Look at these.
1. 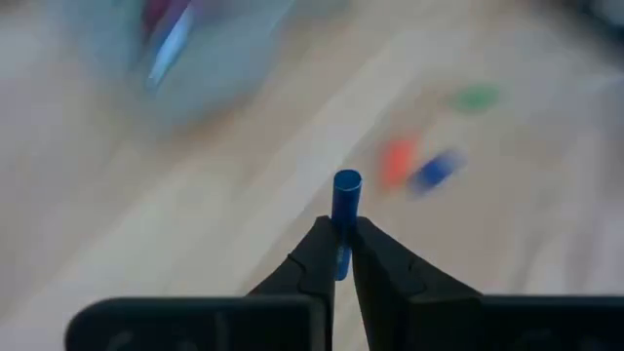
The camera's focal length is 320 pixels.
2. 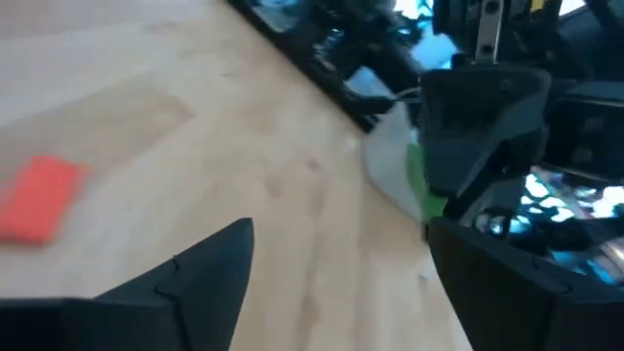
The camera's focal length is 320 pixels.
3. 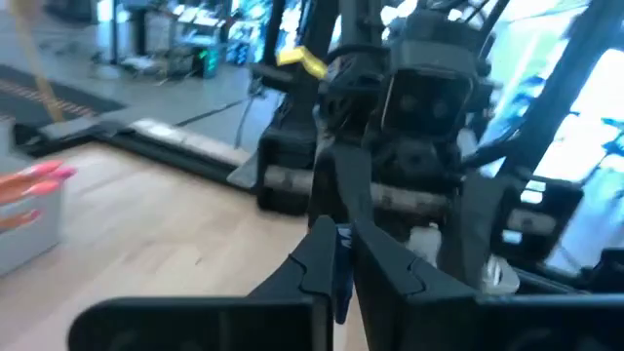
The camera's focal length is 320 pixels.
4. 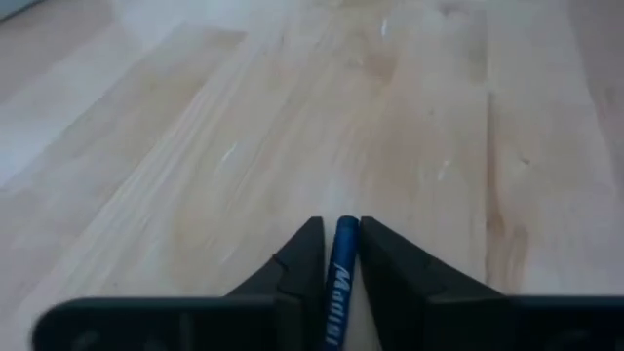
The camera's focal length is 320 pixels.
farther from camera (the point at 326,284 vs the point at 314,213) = point at 314,213
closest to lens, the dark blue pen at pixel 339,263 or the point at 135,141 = dark blue pen at pixel 339,263
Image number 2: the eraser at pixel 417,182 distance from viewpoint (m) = 0.147
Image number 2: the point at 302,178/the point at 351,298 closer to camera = point at 351,298
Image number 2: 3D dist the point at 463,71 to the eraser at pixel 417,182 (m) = 0.070
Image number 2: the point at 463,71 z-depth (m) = 0.167
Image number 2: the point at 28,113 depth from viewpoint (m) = 0.162
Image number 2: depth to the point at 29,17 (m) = 0.202
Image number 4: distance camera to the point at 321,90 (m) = 0.153
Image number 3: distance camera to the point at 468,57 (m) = 0.186
